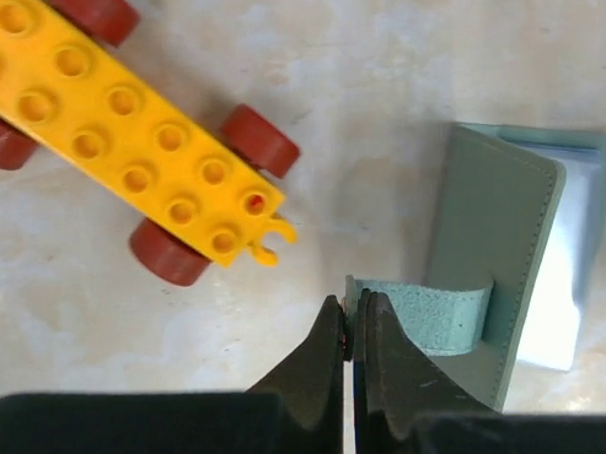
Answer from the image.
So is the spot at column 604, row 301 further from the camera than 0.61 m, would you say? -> No.
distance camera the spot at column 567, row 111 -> Approximately 0.219 m.
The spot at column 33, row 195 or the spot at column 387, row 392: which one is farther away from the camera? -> The spot at column 33, row 195.
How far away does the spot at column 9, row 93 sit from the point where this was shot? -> Approximately 0.151 m.
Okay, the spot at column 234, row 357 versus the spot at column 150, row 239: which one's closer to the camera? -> The spot at column 150, row 239.
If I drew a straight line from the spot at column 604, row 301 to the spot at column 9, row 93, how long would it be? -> Approximately 0.264 m.
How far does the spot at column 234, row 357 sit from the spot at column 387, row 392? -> Approximately 0.145 m.
